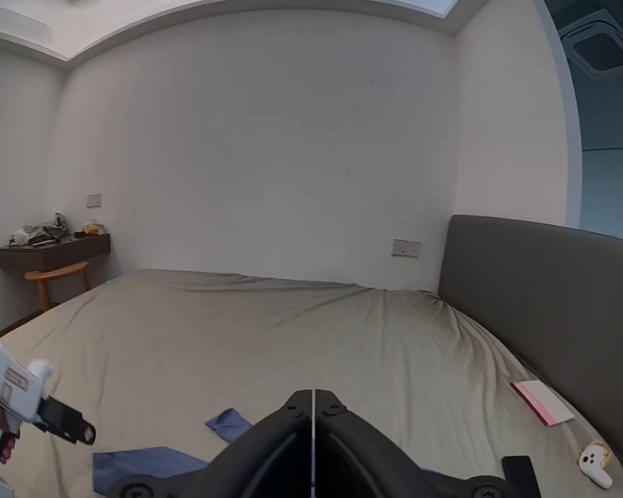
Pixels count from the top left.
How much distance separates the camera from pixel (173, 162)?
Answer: 139 centimeters
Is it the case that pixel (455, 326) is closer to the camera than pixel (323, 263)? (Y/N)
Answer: Y
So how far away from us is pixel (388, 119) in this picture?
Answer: 134 centimeters
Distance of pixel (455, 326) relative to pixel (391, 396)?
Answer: 62 centimeters
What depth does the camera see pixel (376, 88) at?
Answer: 131 centimeters
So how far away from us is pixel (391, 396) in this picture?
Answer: 52 centimeters
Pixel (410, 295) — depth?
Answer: 135 centimeters
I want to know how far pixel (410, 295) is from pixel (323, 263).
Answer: 54 centimeters
